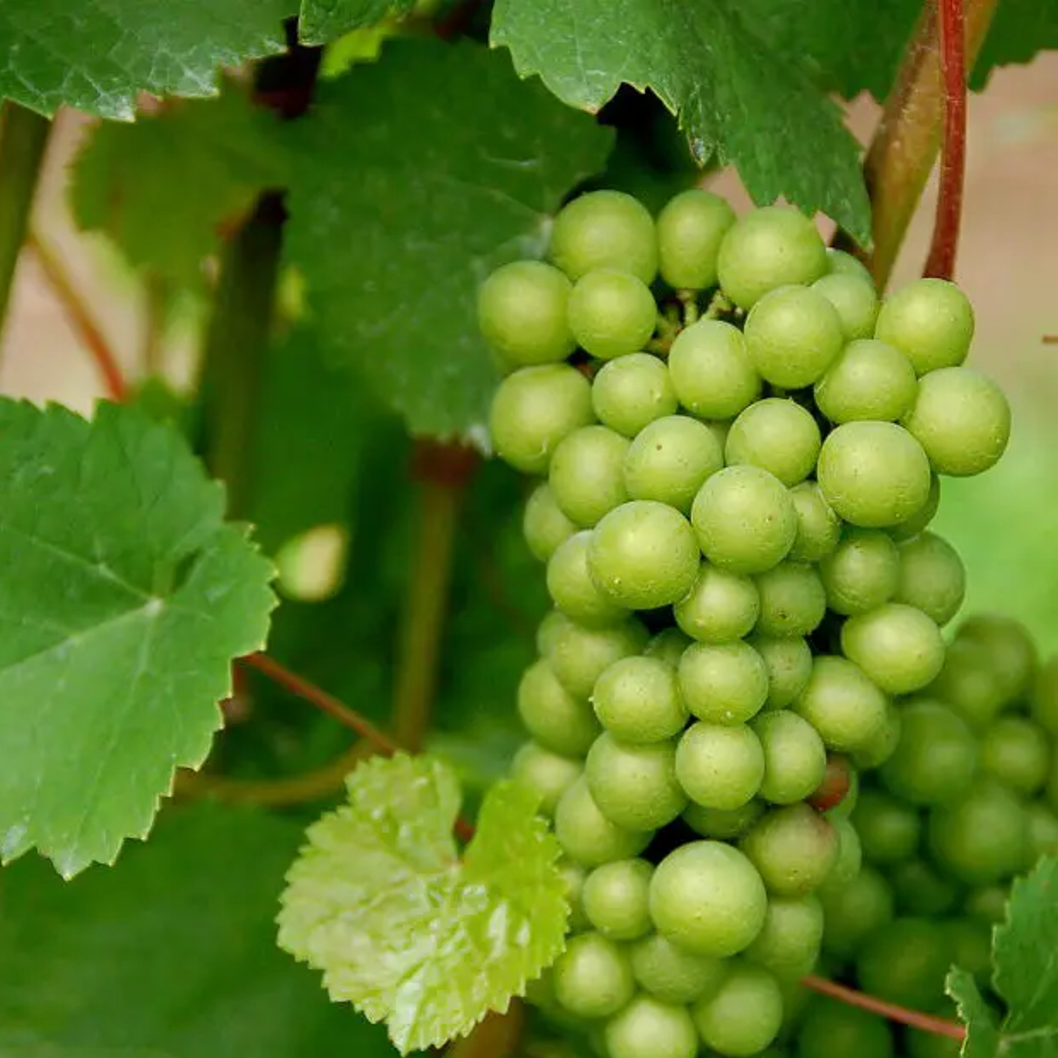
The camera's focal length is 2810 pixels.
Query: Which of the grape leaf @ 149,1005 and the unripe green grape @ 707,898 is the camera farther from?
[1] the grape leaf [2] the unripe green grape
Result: 1
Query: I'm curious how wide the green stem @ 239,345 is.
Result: 0.9 cm
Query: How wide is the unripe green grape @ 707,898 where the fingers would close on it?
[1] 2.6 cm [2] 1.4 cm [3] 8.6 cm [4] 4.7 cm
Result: 2
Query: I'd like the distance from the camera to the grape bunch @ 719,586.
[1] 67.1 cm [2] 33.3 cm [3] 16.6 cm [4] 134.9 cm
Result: 2
